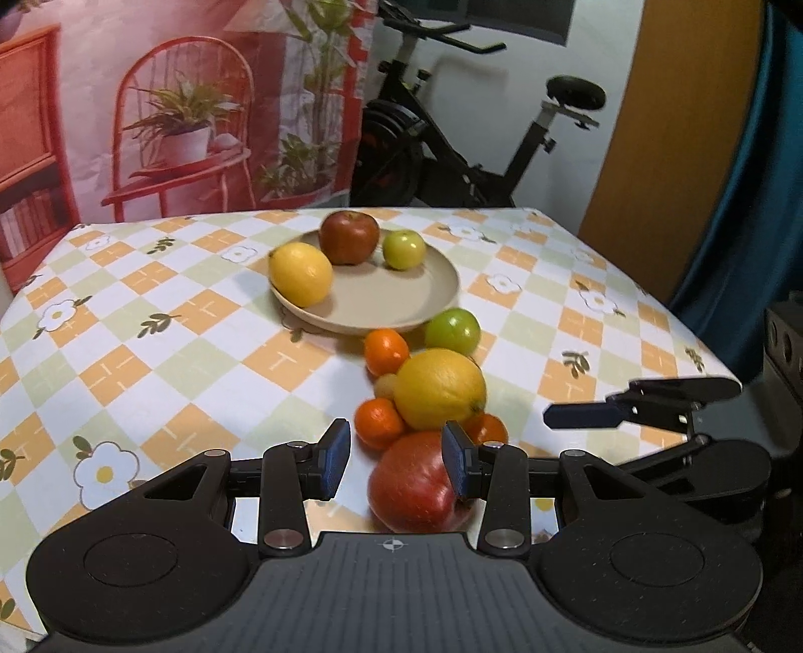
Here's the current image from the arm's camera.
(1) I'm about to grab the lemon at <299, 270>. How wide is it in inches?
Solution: 2.5 in
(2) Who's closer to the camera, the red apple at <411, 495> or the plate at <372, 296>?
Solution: the red apple
